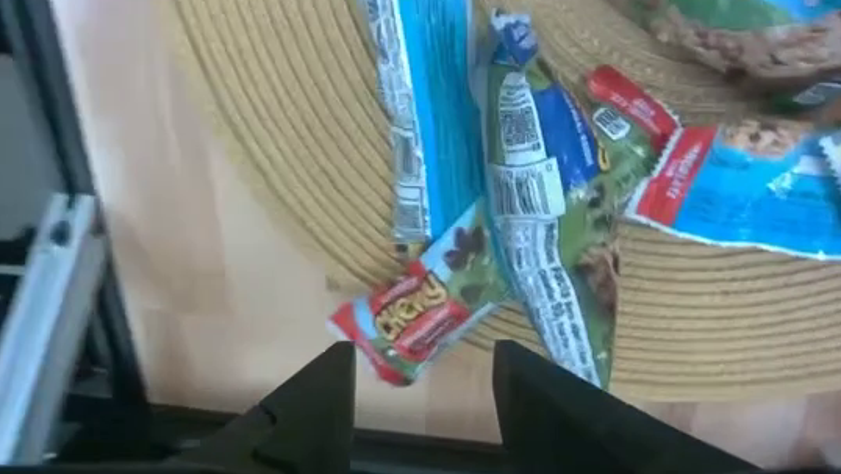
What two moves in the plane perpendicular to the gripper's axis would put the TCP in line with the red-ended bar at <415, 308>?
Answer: right by 0.3 centimeters and down by 2.0 centimeters
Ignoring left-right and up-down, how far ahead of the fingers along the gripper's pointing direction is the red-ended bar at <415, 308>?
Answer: 7.1 centimeters
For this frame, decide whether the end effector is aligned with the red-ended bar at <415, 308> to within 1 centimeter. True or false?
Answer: false
